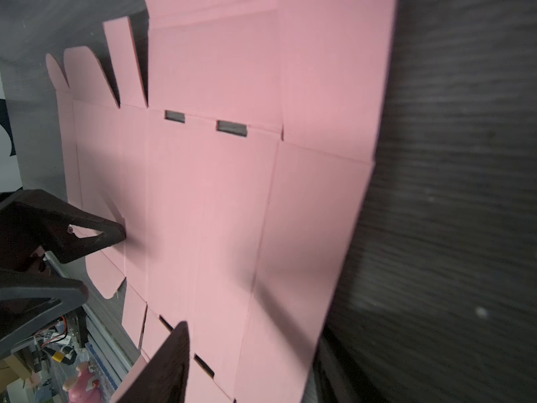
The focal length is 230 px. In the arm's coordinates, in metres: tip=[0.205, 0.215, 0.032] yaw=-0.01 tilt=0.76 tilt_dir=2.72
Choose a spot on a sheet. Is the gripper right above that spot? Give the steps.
Sheet: at (208, 209)
Going straight down, the gripper lands at: (268, 314)
Error right in the picture ≈ -0.037 m
Error up in the picture ≈ 0.042 m
Picture right, in the arm's axes = (cos(yaw), sin(yaw)) = (cos(-0.01), sin(-0.01)) = (1.000, -0.010)
Picture up, in the arm's axes = (-sin(yaw), cos(yaw)) = (0.010, 1.000)
Move = error right * picture right + error up * picture up = -0.037 * (1.000, -0.010) + 0.042 * (0.010, 1.000) = (-0.037, 0.042) m
New position = tip + move = (0.205, 0.215) + (-0.037, 0.042) = (0.168, 0.257) m
Length of the move = sqrt((-0.037)^2 + 0.042^2) = 0.056 m
Lined up (within 0.02 m)? 0.056 >= 0.02, so no
